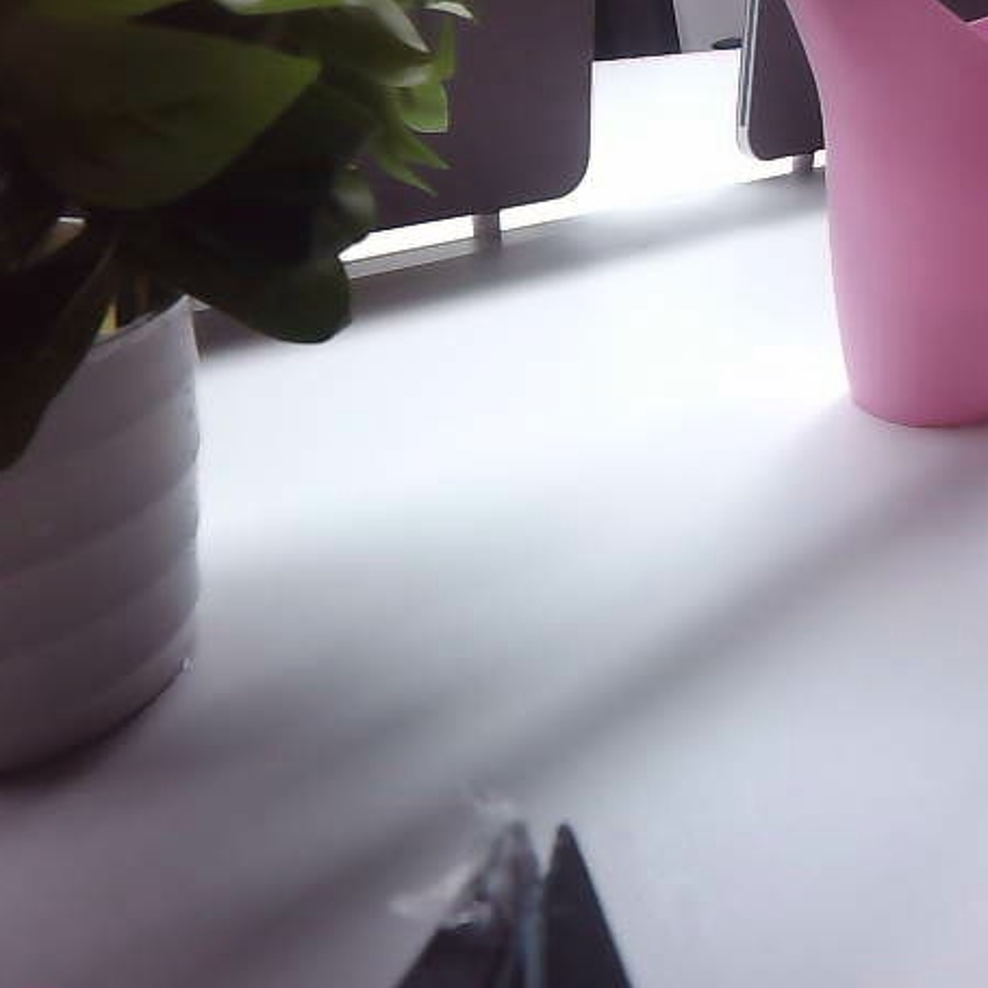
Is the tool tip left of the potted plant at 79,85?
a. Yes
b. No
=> b. No
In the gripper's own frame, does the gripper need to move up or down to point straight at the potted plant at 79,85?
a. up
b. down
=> a. up
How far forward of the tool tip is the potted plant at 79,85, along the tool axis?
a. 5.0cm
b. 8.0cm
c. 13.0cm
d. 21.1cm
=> c. 13.0cm
